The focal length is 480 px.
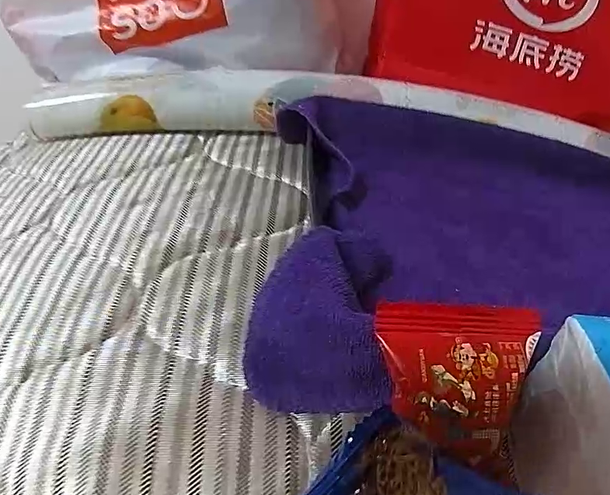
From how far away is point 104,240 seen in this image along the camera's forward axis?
0.231 metres

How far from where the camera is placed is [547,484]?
0.124m

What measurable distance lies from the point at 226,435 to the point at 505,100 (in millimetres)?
347

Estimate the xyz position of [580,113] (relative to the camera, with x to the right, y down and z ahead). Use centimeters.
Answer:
(22.9, -13.4, 36.1)

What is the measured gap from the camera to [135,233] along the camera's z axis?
0.775ft

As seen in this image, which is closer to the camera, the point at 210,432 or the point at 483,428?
the point at 483,428

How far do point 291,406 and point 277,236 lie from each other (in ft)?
0.339

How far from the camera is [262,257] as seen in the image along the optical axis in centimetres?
22.5

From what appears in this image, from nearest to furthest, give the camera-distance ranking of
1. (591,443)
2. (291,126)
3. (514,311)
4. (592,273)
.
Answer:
1. (591,443)
2. (514,311)
3. (592,273)
4. (291,126)

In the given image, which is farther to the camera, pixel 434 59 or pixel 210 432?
pixel 434 59

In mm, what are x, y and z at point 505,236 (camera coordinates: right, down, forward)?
(111, -10, 252)

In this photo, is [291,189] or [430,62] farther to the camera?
[430,62]

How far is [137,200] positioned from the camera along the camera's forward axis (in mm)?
260

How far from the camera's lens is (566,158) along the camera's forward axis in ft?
1.034

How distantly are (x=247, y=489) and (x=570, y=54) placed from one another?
39.0cm

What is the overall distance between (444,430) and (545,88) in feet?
1.120

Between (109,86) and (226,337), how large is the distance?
223 millimetres

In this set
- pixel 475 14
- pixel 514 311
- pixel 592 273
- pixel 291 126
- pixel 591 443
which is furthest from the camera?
pixel 475 14

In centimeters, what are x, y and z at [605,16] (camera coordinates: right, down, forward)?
(22.6, -21.1, 30.5)

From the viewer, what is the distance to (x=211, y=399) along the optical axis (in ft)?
0.525

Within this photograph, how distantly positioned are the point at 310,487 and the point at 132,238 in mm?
159

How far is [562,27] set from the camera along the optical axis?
12.57 inches

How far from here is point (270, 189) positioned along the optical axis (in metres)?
0.276
